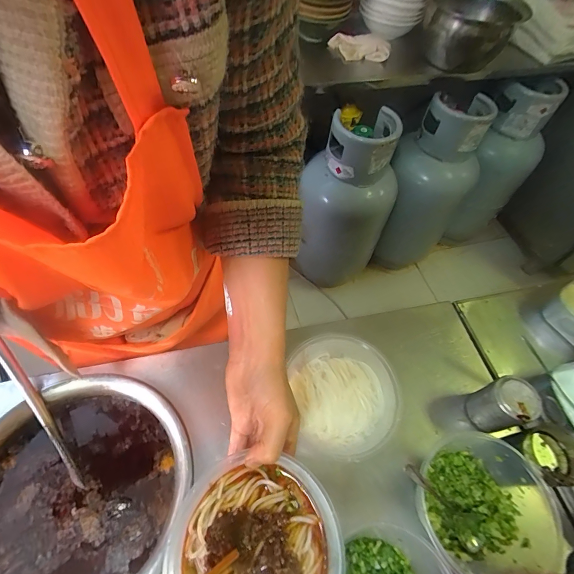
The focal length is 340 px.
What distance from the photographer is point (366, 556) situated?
354 millimetres

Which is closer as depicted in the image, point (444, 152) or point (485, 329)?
point (485, 329)

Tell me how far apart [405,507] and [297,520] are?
0.610ft

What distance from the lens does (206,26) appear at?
172 mm

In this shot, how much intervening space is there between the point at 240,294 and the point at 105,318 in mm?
146

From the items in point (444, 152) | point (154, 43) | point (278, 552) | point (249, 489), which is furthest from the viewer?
point (444, 152)

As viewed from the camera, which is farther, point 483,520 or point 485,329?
point 485,329

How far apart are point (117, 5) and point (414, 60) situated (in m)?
1.13

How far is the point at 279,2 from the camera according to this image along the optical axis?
0.708 feet

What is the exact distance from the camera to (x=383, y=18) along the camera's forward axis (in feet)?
3.13

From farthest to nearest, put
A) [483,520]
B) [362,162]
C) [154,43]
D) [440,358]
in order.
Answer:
[362,162], [440,358], [483,520], [154,43]

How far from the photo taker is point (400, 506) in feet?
1.35

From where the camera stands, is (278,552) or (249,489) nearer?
(278,552)

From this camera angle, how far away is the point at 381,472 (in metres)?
0.43

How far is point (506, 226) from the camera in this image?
1.62 meters

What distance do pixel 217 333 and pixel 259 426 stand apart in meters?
0.31

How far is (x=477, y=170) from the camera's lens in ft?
3.84

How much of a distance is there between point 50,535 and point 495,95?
4.866 ft

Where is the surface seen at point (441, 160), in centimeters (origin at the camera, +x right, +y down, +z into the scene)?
(51.6, -42.3, 113.2)

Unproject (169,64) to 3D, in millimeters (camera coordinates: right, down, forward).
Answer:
(-63, -119, 181)

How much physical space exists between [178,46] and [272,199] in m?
0.16

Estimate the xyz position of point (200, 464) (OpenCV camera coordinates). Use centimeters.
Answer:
(-10.6, 21.8, 41.7)

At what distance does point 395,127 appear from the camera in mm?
912
